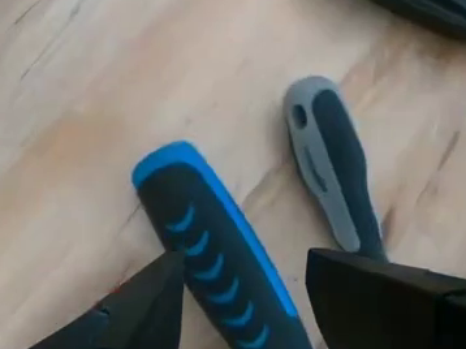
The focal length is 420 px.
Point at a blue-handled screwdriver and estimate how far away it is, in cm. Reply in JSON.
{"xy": [223, 272], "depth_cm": 15.2}
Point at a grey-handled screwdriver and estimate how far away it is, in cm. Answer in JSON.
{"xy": [333, 175], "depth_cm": 17.8}
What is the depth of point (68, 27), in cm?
19.3
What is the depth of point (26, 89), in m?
0.186
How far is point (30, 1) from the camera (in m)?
0.192
